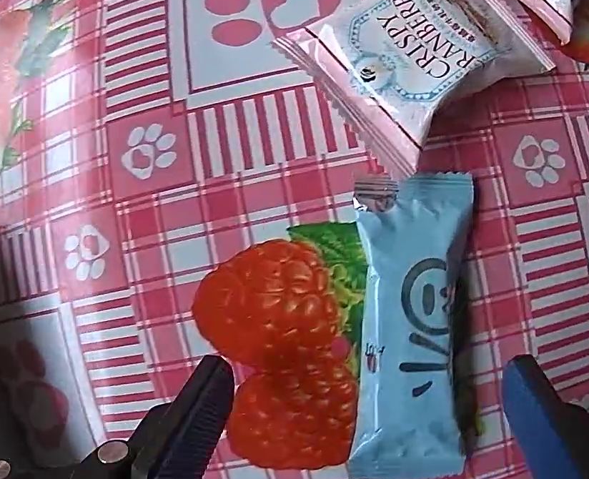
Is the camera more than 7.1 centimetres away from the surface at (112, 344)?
yes
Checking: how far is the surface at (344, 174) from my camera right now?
around 13.2 centimetres
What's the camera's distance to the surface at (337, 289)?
around 13.1 centimetres
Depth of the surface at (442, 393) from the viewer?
around 11.3 centimetres
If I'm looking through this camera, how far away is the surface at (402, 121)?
around 11.1 centimetres
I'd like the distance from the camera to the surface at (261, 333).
around 13.2 centimetres
